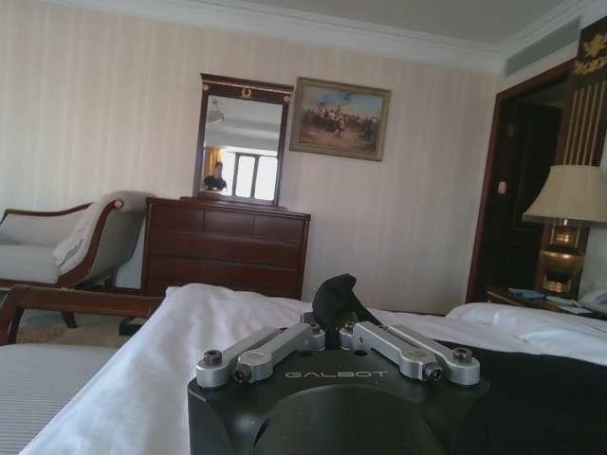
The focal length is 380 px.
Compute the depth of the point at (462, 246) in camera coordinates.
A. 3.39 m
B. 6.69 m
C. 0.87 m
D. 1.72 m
A. 3.39 m
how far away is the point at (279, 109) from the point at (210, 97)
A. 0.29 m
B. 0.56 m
B. 0.56 m
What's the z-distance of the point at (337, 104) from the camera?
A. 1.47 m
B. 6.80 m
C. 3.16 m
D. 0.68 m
C. 3.16 m
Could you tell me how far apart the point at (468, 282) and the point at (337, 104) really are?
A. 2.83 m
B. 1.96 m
B. 1.96 m
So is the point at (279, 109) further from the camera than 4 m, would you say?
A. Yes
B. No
B. No
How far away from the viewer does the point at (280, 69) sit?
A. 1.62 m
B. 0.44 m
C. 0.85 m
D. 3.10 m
D. 3.10 m
